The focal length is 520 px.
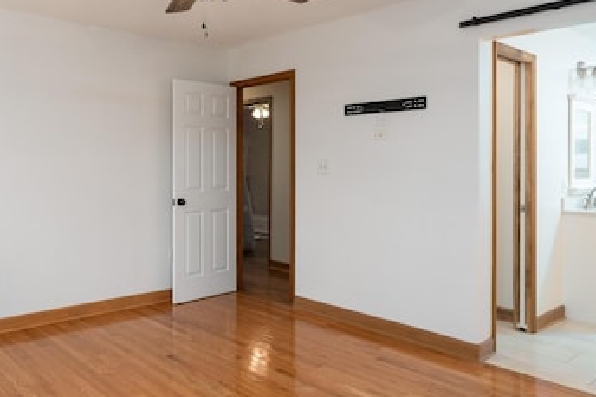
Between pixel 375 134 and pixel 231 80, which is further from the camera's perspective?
pixel 231 80

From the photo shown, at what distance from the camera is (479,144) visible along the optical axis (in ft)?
11.8

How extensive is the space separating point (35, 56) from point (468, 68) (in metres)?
3.22

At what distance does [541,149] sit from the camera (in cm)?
447

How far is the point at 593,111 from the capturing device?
5.29m

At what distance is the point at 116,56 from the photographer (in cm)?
431

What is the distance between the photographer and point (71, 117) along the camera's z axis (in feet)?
13.3

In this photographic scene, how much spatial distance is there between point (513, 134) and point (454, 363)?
1862 millimetres

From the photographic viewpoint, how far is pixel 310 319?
443cm

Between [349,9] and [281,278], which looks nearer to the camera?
[349,9]

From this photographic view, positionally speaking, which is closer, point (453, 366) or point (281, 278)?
point (453, 366)

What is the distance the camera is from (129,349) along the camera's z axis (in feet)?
11.5

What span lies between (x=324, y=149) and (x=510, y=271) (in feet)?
5.87

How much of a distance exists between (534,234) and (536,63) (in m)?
1.35

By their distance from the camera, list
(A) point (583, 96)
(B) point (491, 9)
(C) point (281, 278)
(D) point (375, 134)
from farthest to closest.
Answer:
(C) point (281, 278) > (A) point (583, 96) > (D) point (375, 134) > (B) point (491, 9)

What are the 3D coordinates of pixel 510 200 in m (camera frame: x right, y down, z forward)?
(1.65, 0.00, 4.43)

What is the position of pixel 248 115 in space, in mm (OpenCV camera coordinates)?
(-748, -1222, 7439)

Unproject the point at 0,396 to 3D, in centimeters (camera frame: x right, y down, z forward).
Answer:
(-165, 109, 270)

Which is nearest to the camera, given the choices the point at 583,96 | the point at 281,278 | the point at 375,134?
the point at 375,134

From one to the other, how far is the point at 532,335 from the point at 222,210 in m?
2.81

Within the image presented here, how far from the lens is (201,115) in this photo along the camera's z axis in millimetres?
4866

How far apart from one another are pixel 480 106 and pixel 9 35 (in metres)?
3.46

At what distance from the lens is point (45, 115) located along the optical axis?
389 cm
